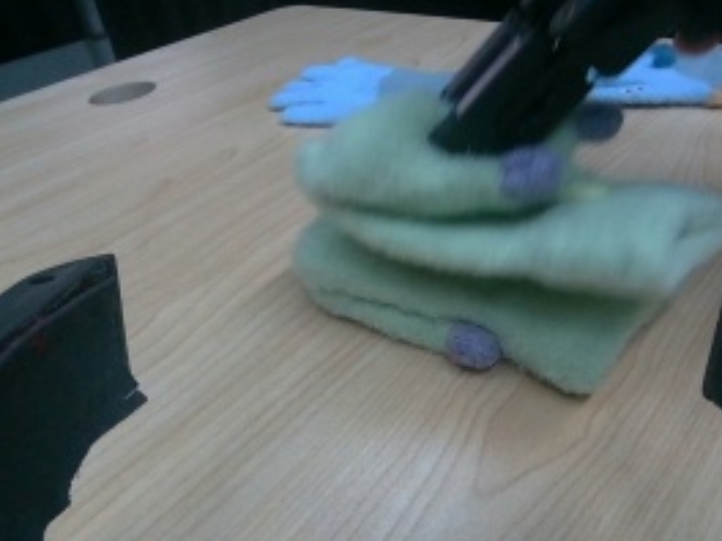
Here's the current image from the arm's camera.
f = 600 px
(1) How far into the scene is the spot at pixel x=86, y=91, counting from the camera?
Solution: 0.46 meters
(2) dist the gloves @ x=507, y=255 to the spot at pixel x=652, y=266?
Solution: 0.03 meters
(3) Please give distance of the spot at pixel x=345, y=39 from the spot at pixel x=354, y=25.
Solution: 0.04 meters
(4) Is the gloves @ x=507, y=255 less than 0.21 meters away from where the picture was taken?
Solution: yes
